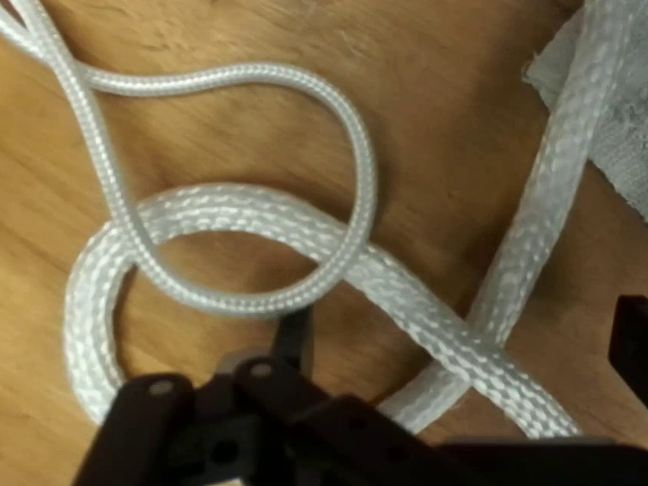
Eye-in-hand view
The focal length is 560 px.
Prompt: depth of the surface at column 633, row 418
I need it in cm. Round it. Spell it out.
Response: eighteen centimetres

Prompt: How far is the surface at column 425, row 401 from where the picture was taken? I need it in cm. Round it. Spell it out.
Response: seventeen centimetres

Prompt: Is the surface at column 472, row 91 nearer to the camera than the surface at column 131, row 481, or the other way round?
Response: the surface at column 131, row 481

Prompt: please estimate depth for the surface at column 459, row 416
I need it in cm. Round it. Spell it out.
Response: eighteen centimetres

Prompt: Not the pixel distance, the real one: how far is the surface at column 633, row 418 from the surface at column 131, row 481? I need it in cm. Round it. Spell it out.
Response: sixteen centimetres

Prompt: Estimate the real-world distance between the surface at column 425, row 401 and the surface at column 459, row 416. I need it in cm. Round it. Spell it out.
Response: two centimetres

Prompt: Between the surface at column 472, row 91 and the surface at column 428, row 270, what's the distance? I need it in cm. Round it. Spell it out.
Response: five centimetres

